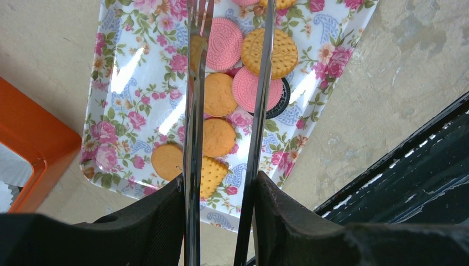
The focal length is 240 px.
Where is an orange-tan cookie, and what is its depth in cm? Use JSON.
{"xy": [220, 105], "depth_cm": 22.8}
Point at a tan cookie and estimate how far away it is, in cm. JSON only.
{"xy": [219, 131], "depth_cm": 23.8}
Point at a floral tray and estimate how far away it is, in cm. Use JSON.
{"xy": [137, 88], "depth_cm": 23.5}
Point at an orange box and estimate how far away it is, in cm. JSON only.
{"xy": [36, 136], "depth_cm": 22.2}
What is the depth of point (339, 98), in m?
0.232
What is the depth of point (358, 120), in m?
0.239
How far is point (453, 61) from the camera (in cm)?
21.5
